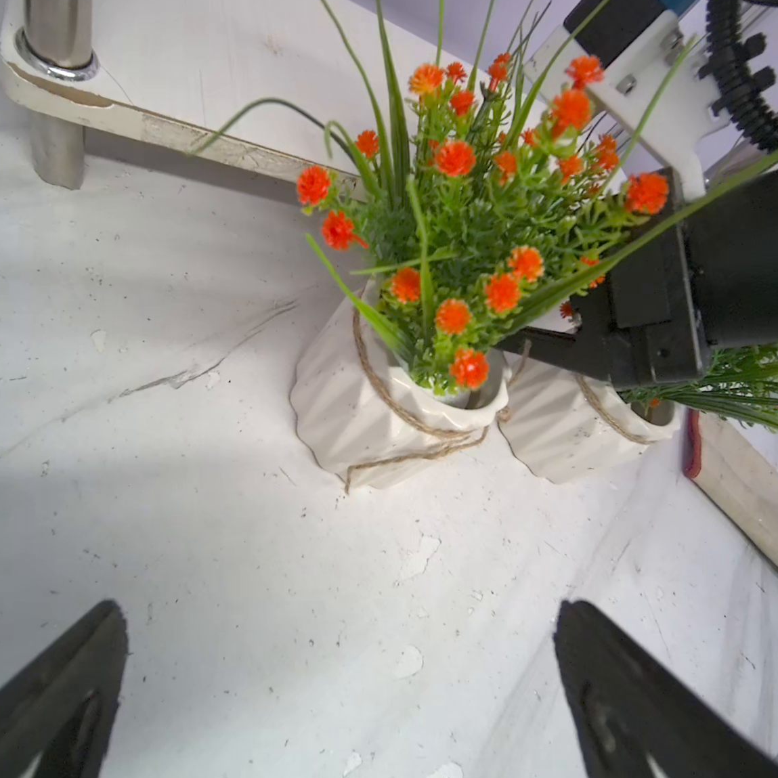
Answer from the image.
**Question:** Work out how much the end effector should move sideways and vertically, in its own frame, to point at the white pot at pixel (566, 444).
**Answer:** Move 5.4in to the right and 3.3in down.

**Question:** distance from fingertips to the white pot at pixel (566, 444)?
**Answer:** Close to 9.5in.

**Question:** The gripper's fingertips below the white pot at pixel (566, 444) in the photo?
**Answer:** Yes.

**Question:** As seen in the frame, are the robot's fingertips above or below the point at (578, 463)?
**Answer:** The robot's fingertips appear below the point at (578, 463) in the frame.

